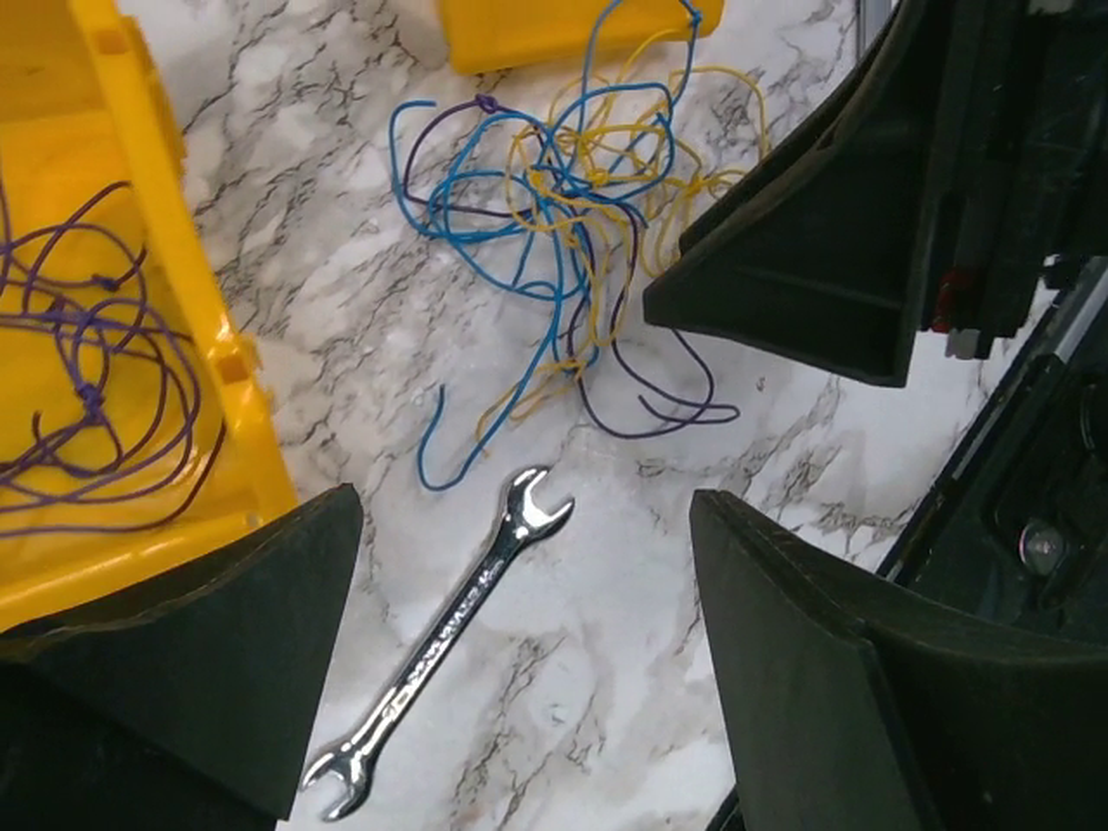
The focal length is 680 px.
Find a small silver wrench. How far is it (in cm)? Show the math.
Pixel: (348, 760)
Edges: (339, 779), (534, 506)
Size in pixels = √((534 − 339)² + (779 − 506)²) = 335 px
True size ≈ 12.2 cm
Distance = focal length × true size ÷ size in pixels = 680 × 12.2 ÷ 335 = 24.8 cm
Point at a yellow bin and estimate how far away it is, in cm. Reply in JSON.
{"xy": [87, 120], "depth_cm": 23.0}
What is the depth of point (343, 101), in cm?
26.4
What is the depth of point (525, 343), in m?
0.280
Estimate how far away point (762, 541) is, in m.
0.110
